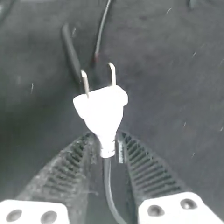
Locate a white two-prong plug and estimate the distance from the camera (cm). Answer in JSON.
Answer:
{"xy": [100, 108], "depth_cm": 11.4}

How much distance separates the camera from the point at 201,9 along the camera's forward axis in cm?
19.1

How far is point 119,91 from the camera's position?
114 millimetres

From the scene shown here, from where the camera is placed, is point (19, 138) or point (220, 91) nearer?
point (19, 138)

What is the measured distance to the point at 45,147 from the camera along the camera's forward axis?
0.169 metres

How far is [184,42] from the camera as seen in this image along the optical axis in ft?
0.617

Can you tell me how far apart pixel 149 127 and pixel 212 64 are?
85mm

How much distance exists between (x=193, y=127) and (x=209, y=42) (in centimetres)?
8.0

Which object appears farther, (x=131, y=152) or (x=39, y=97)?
(x=39, y=97)

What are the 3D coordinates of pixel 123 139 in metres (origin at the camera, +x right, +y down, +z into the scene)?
(0.007, 0.016, 0.123)

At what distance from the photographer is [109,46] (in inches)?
6.97

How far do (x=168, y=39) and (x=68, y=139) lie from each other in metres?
0.122

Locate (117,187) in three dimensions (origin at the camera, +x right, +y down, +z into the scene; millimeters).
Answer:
(4, 60, 170)

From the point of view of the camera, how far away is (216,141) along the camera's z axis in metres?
0.192

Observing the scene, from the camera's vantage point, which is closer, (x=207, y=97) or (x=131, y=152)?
(x=131, y=152)

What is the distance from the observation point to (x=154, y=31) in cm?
18.4

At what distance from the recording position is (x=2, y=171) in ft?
0.537

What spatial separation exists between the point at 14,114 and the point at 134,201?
0.122 m
